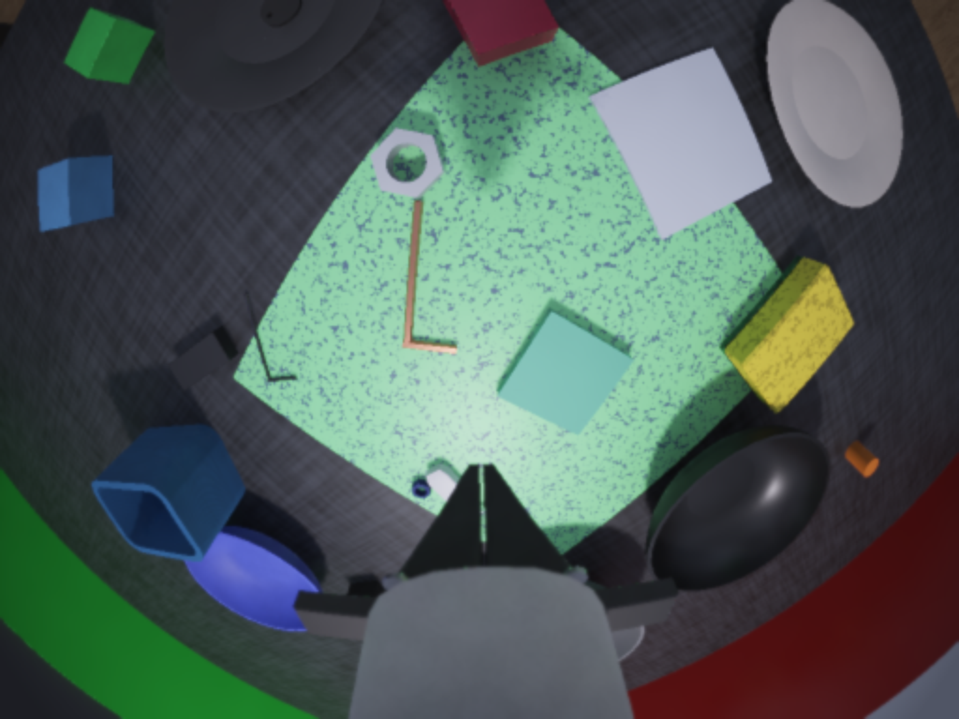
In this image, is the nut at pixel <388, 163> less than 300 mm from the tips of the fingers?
yes
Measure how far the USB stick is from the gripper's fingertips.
142 mm
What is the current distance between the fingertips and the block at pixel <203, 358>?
208 mm
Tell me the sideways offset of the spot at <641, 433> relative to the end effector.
right 111 mm
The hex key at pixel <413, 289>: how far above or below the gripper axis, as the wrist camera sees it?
up 39 mm
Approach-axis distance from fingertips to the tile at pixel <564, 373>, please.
105 mm
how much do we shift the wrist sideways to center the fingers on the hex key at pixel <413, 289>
left 35 mm
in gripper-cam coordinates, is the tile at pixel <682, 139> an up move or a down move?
up
